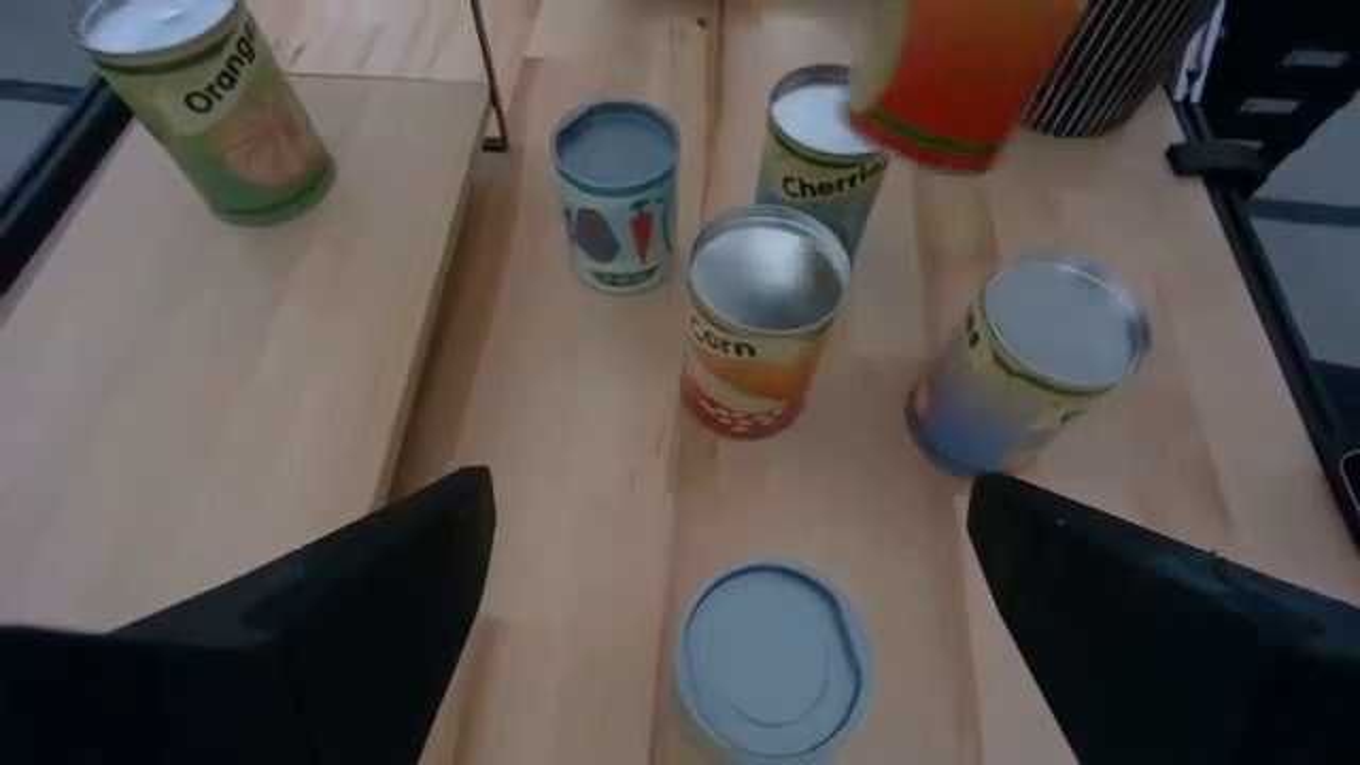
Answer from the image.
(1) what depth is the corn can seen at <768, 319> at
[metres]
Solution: 0.279
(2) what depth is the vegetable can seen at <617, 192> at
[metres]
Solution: 0.332
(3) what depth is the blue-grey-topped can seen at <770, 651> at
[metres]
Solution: 0.236
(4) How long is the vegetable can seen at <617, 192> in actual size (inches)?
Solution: 4.0
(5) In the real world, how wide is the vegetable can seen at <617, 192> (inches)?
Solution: 2.2
